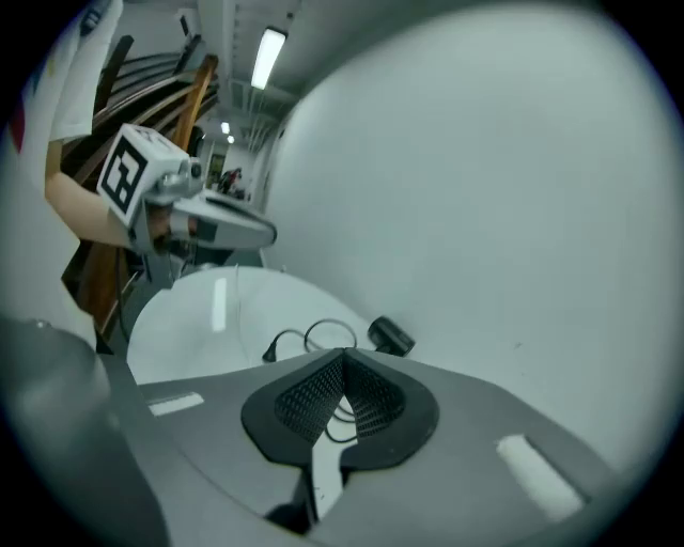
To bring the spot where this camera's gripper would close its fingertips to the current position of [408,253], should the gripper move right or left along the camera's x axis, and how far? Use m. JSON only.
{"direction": "right", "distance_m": 0.186}

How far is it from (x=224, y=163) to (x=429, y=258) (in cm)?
479.0

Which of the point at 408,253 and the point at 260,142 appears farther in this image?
the point at 260,142

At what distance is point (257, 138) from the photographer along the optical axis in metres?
2.890

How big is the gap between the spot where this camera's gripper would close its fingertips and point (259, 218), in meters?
0.156

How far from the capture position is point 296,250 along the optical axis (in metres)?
1.048

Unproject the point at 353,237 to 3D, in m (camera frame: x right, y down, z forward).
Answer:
(0.035, -0.128, 0.612)

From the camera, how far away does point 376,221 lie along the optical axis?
0.522 m

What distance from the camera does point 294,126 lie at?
149.1 centimetres

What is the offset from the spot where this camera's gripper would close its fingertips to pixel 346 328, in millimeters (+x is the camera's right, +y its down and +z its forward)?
(14, 108, 329)

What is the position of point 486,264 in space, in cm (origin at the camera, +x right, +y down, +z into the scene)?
(30.1, -1.4, 27.6)

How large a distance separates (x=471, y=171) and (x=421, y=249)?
9.17 inches

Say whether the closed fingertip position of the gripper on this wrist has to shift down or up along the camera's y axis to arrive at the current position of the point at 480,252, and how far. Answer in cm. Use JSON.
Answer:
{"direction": "up", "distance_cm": 9.2}

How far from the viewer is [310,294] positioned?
0.510 metres

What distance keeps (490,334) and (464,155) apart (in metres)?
0.423

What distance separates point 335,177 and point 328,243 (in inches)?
12.97

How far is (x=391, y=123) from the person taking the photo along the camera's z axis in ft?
1.500

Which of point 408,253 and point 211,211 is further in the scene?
point 408,253

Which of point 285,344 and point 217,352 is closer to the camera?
point 217,352

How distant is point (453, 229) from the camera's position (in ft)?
1.092

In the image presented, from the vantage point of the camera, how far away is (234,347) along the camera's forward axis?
25.6 centimetres

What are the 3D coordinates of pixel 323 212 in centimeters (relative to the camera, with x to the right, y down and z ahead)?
(-10.7, -30.2, 79.7)

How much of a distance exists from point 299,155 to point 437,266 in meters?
1.396

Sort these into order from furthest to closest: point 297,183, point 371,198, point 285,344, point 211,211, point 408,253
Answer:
point 297,183, point 371,198, point 408,253, point 285,344, point 211,211

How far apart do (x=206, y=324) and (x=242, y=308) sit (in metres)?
0.090

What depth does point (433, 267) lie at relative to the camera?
0.372m

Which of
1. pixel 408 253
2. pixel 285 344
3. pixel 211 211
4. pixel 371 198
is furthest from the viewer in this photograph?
pixel 371 198
